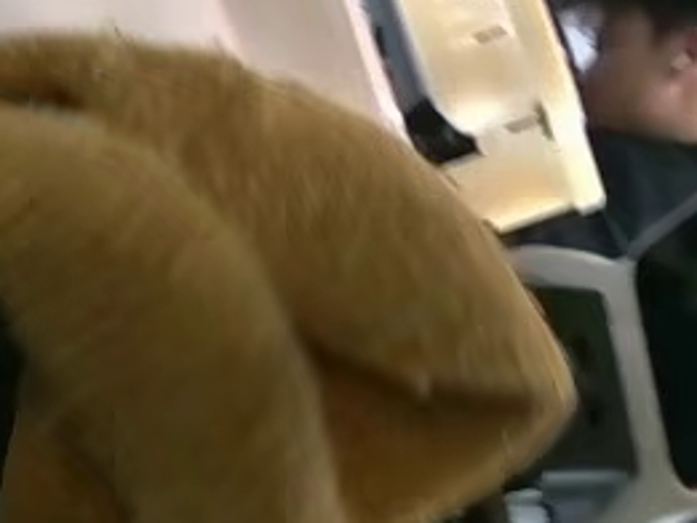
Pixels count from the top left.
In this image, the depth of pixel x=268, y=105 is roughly 0.108 m.
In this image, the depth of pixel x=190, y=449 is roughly 0.093 m.
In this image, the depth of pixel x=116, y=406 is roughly 0.091 m.
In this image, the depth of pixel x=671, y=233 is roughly 0.189 m.
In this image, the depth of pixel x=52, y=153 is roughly 0.089 m.
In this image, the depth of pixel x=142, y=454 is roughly 0.093 m.
